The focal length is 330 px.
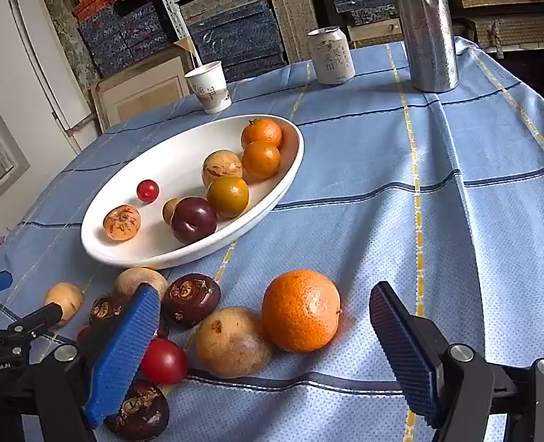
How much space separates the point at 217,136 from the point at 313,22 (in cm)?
109.1

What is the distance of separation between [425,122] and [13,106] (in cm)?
163.1

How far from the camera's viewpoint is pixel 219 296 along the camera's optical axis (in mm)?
230

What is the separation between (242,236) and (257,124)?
0.131 m

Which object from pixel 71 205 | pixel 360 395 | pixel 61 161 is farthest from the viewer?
pixel 61 161

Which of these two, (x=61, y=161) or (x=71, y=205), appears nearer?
(x=71, y=205)

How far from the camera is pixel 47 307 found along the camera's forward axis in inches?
8.51

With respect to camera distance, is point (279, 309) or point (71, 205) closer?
point (279, 309)

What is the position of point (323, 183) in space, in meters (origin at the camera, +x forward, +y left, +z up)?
(0.305, -0.049, 0.035)

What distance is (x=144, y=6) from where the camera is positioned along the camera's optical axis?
4.152ft

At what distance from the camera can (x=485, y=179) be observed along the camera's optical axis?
0.764ft

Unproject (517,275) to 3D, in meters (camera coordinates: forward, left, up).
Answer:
(0.163, -0.155, -0.037)

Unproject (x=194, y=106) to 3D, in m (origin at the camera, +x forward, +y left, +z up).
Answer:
(0.637, 0.161, 0.234)

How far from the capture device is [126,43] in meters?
1.406

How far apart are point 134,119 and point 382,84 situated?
599 millimetres

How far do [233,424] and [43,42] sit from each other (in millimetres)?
1829

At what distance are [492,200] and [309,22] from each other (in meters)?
1.286

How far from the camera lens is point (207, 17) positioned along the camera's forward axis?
1240 mm

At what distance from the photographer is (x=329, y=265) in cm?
23.0

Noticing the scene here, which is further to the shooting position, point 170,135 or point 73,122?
point 73,122

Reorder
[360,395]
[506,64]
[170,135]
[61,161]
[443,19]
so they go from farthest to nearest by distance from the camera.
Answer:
[61,161] → [506,64] → [170,135] → [443,19] → [360,395]

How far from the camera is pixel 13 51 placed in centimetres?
104.3

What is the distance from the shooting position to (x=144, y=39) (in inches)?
54.36
